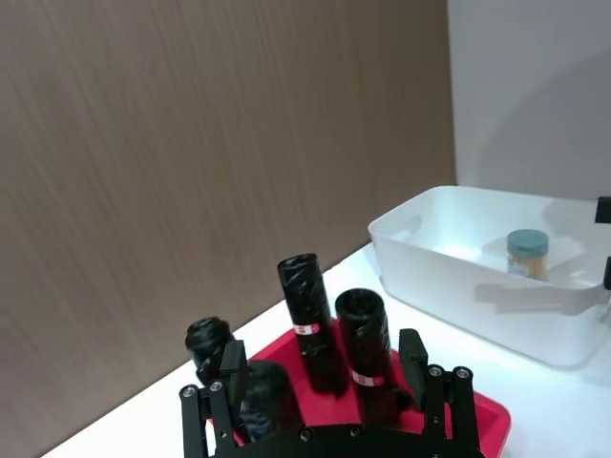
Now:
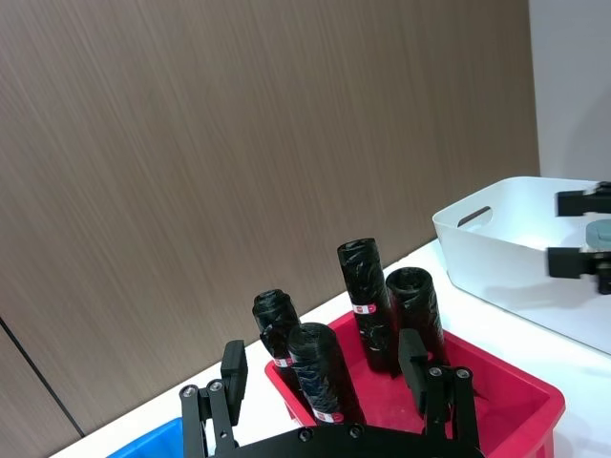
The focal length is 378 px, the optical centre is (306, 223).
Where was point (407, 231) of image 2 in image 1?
[339, 238]
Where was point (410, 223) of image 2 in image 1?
[341, 230]
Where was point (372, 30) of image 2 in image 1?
[307, 31]
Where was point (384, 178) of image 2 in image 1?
[317, 185]
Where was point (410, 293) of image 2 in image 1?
[362, 319]
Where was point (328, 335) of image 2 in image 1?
[280, 374]
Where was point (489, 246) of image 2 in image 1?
[425, 258]
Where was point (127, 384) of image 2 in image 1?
[20, 434]
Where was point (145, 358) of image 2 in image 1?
[46, 399]
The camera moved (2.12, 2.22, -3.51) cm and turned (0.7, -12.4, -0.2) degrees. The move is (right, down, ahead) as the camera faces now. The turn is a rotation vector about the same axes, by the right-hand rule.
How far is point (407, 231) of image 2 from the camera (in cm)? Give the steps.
Match in image 1: (339, 238)
Lens distortion: small
Corrected for the turn = (339, 238) rotated by (-0.7, 12.4, 0.2) degrees = (424, 244)
Parallax in x = 424 - 407 = 17 px
Pixels from centre = 424 - 306 = 118 px
Depth = (focal length * move right - pixels from centre * move ahead) / parallax = (378 * 2.12 - 118 * (-3.51)) / 17 = (801.36 - (-414.18)) / 17 = 1215.54 / 17 = 71.5 cm
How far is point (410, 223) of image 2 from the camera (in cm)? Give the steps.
Match in image 1: (341, 230)
Lens distortion: small
Corrected for the turn = (341, 230) rotated by (-0.7, 12.4, 0.2) degrees = (427, 235)
Parallax in x = 427 - 410 = 17 px
Pixels from centre = 427 - 306 = 121 px
Depth = (focal length * move right - pixels from centre * move ahead) / parallax = (378 * 2.12 - 121 * (-3.51)) / 17 = (801.36 - (-424.71)) / 17 = 1226.07 / 17 = 72.1 cm
